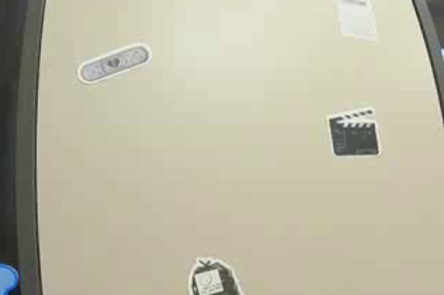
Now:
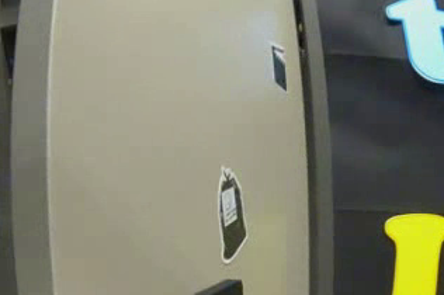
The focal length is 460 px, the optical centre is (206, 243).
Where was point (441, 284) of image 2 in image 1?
out of view
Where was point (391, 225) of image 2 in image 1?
hidden
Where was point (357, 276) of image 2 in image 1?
out of view
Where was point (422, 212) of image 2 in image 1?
hidden
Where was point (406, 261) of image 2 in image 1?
out of view
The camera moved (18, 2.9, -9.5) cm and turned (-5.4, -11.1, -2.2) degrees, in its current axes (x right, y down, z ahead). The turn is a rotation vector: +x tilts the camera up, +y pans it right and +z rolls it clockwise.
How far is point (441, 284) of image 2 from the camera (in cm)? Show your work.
In image 1: out of view, so can't triangulate
Depth ≈ 88.9 cm
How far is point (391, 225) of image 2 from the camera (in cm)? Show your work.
In image 1: hidden, so can't triangulate
Depth ≈ 89.5 cm
